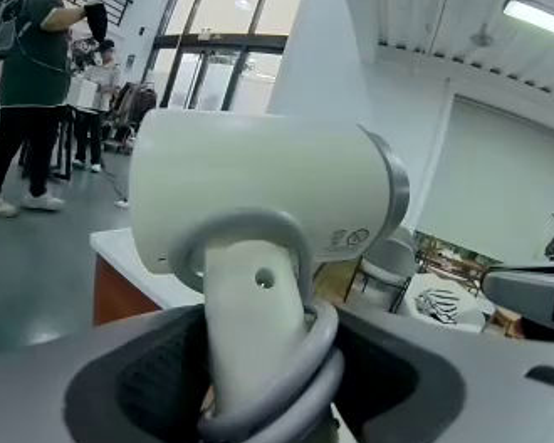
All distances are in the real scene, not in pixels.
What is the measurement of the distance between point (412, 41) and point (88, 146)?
4.149 metres

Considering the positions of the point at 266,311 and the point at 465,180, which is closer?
the point at 266,311

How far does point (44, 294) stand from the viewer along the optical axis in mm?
828

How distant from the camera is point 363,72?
2.833 meters

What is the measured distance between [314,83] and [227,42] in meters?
1.950

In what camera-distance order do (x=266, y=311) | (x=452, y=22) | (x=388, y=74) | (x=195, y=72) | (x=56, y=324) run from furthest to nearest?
(x=195, y=72), (x=388, y=74), (x=452, y=22), (x=56, y=324), (x=266, y=311)

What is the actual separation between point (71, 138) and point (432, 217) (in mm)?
4113

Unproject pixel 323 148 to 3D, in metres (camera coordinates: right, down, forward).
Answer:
(0.023, -0.036, 0.122)

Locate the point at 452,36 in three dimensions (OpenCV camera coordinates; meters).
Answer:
(1.914, -1.881, 1.958)

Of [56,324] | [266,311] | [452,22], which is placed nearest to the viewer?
[266,311]

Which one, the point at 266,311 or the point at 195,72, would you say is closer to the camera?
the point at 266,311

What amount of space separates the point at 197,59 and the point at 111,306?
15.879 feet

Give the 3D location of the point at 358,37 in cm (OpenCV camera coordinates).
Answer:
(90.8, -193.2, 222.0)

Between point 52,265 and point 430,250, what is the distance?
3541mm

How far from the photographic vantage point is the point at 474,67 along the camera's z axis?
2.296 meters

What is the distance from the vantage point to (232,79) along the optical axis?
3.816 m

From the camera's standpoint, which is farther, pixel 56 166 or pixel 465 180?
pixel 465 180

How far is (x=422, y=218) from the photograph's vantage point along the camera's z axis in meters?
3.027

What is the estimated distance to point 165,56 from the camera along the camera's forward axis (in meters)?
4.228

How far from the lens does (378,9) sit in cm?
189.7

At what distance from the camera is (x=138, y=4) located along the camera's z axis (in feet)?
13.174

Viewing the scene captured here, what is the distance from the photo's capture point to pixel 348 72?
2898mm

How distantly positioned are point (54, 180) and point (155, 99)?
2.985 metres
